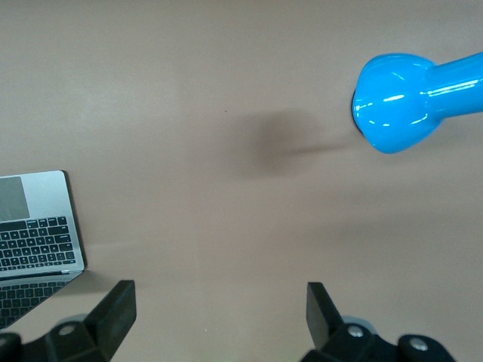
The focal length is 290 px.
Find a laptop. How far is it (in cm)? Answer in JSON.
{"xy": [41, 250], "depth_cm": 58.9}
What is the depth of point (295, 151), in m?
0.573
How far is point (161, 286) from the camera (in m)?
0.615
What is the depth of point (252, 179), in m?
0.581
